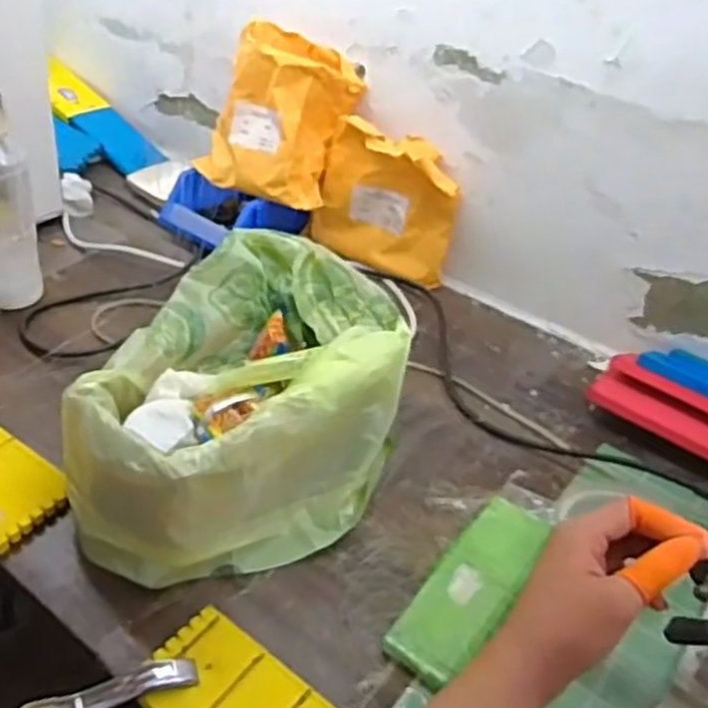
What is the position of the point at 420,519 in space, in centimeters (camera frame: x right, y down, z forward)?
(5.5, 14.0, 67.8)

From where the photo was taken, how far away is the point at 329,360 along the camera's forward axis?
0.645m

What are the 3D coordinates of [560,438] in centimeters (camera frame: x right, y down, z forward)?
(19.6, 8.1, 78.0)

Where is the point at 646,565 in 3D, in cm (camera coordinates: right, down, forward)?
(17.5, 12.7, 49.9)

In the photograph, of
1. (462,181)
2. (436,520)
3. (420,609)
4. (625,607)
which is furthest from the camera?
(462,181)

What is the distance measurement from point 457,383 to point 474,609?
10.34 inches

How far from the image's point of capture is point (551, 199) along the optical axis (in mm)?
846

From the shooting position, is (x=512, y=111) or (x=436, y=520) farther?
(x=512, y=111)

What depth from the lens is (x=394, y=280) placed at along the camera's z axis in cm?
95.8

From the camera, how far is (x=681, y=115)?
73.6 centimetres

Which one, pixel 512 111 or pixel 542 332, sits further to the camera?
pixel 542 332

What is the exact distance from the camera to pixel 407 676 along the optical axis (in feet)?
1.827

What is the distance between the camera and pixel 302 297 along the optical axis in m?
0.722

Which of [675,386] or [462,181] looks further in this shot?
[462,181]

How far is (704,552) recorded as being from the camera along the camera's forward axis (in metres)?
0.496

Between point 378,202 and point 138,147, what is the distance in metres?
0.400

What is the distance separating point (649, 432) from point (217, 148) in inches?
22.88

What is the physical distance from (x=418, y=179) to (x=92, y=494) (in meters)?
0.502

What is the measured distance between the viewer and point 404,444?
2.465ft

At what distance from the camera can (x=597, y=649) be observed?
1.542 feet

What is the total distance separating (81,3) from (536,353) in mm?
840

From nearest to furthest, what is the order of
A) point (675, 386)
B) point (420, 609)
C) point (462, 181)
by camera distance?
point (420, 609)
point (675, 386)
point (462, 181)

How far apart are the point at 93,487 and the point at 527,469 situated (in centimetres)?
39.5
